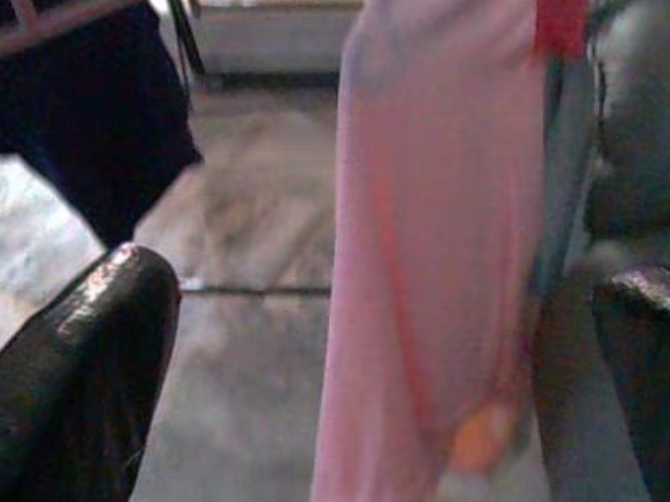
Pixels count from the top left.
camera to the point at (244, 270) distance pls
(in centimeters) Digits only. 117.4
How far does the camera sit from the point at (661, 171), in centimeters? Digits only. 52.0
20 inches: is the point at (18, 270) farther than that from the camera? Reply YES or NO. YES.
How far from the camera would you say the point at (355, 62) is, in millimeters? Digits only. 327
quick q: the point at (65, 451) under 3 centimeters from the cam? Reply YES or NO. NO.
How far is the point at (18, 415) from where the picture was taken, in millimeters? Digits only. 61
